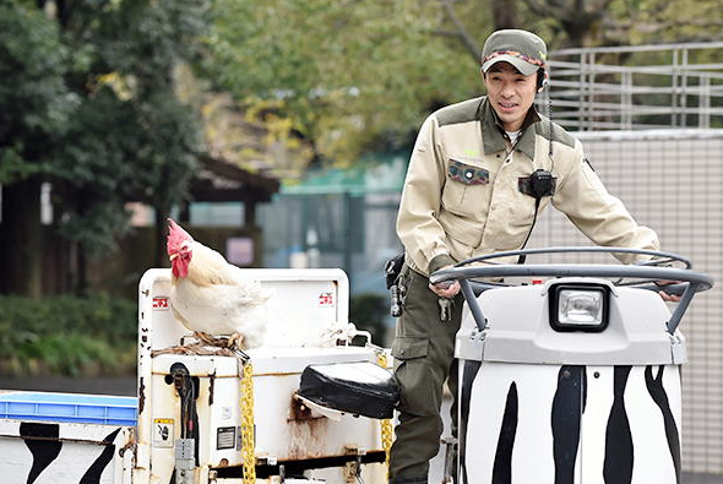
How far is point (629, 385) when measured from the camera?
592 cm

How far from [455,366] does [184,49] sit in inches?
915

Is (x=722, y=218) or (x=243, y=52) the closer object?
(x=722, y=218)

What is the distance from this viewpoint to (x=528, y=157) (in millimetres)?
7793

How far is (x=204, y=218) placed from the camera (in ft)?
168

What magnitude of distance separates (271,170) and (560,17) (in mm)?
34585

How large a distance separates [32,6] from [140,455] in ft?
67.9

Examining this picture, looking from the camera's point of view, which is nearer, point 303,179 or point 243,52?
point 243,52

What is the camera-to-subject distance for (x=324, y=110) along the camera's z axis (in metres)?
40.6

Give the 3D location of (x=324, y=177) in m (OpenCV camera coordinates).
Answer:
(-0.90, -1.56, 47.03)

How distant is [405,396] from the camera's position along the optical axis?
7735mm

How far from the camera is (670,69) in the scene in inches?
606

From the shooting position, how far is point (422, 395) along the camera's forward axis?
7703 millimetres

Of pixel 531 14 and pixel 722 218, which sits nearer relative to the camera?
pixel 722 218

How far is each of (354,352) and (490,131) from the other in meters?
1.44

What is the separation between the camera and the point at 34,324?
94.0 ft

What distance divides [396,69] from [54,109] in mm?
4907

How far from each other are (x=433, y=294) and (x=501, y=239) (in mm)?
357

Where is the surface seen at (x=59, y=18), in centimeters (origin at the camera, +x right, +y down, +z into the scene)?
(-454, -335, 2941)

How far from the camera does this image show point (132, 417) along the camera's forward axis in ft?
27.5

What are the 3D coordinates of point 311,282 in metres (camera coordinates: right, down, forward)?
(-0.24, 0.20, 9.59)

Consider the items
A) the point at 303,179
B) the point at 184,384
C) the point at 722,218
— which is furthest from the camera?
the point at 303,179

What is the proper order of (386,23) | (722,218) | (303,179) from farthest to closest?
1. (303,179)
2. (386,23)
3. (722,218)
